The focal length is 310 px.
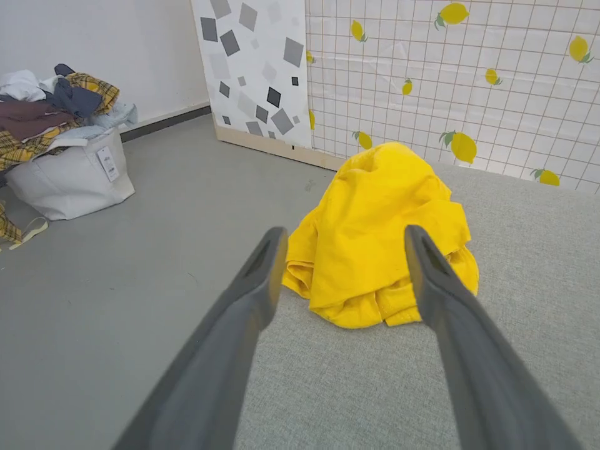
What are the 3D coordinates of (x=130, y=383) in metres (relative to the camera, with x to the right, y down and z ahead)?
(-0.328, 0.309, 0.629)

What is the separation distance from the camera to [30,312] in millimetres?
786

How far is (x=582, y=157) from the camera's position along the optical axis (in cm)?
72.7

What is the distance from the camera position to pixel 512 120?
784 mm

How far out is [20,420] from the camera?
585mm

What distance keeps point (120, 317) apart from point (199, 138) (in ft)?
3.71

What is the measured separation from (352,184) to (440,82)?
0.78m

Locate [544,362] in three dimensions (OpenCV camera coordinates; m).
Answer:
(0.178, 0.101, 0.202)

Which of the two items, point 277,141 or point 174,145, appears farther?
point 174,145

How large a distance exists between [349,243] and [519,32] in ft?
2.72

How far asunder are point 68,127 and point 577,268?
121.3 cm

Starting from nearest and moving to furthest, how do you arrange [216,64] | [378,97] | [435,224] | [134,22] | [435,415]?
[435,415]
[435,224]
[378,97]
[216,64]
[134,22]

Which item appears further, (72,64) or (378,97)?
(72,64)

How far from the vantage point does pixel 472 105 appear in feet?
2.71

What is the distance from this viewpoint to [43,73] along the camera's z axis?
126.0cm

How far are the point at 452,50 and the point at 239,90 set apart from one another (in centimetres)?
86.0

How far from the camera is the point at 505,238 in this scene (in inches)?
12.23

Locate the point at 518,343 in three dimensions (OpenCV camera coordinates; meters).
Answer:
(0.167, 0.092, 0.216)

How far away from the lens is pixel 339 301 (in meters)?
0.24

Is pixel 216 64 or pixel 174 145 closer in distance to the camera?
pixel 216 64

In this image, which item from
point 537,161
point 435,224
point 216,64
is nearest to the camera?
point 435,224

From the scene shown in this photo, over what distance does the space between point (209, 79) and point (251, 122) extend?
0.861 ft

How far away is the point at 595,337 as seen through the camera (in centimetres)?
21.0
